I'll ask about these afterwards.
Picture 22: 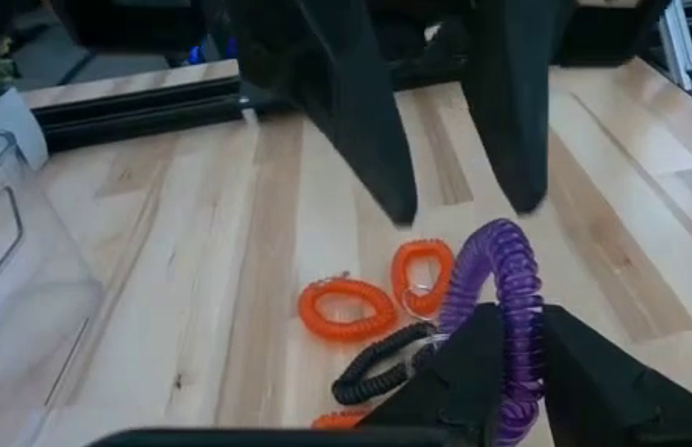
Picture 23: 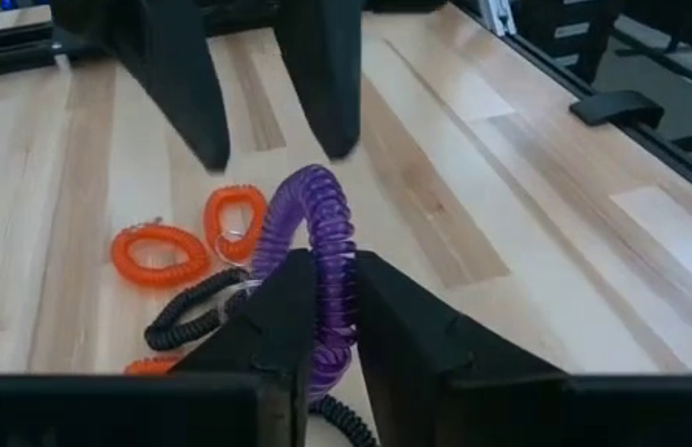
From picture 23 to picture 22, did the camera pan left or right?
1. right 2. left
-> 2
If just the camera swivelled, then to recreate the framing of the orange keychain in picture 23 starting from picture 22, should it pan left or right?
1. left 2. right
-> 2
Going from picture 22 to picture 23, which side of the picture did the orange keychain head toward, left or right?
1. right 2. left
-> 2
